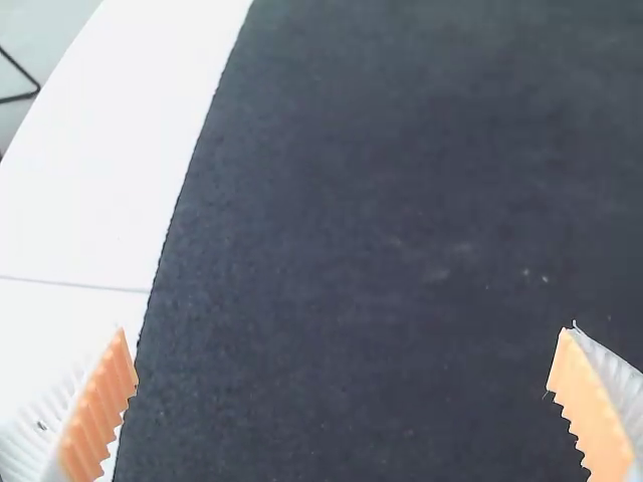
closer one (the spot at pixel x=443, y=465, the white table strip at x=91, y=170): spot at pixel x=443, y=465
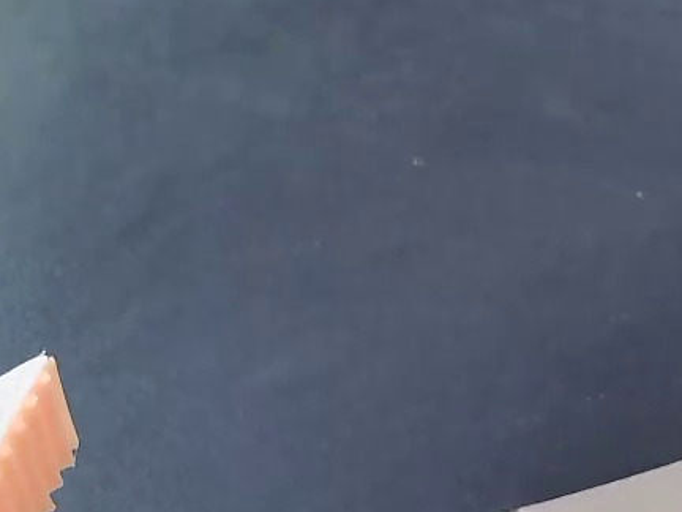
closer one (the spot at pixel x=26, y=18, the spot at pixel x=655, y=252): spot at pixel x=655, y=252
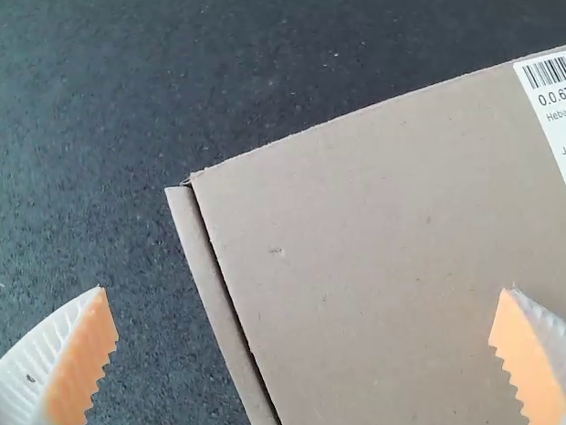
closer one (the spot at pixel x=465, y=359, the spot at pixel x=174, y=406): spot at pixel x=465, y=359
